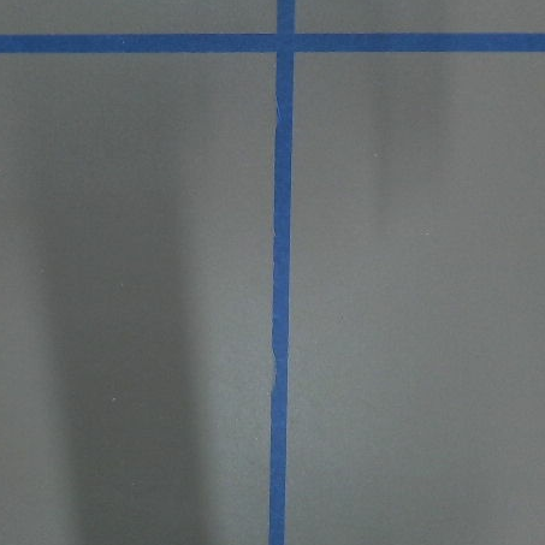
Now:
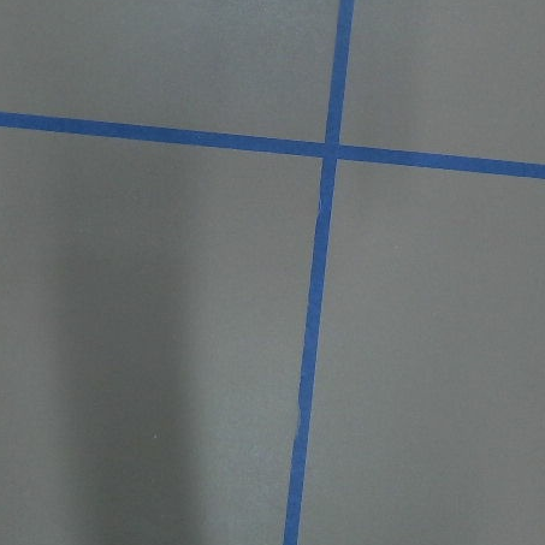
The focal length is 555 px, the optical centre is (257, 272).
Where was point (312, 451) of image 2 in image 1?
[293, 403]
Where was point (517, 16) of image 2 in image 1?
out of view
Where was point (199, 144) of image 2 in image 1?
[123, 51]
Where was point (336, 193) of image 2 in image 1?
[296, 95]
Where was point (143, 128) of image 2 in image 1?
[55, 37]
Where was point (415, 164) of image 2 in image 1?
[392, 48]
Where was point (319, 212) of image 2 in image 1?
[277, 121]
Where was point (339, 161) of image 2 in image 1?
[297, 55]
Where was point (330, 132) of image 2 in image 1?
[282, 19]
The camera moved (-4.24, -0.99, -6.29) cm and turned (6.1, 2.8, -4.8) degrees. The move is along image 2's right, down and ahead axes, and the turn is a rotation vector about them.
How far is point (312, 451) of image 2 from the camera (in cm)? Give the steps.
Match in image 1: (293, 403)
Lens distortion: small
With the camera's turn undone = (293, 403) rotated by (-6.1, -2.8, 4.8) degrees = (253, 468)
Disparity in x = 253 - 312 = -59 px
Pixels from centre = 253 - 257 = -4 px
Depth = (focal length * move right - pixels from centre * move ahead) / disparity = (555 * (-4.24) - (-4) * (-6.29)) / (-59) = (-2353.2 - 25.16) / (-59) = -2378.36 / (-59) = 40.3 cm
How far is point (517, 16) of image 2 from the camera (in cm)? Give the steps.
Match in image 1: out of view, so can't triangulate
Depth by eye: about 39.1 cm
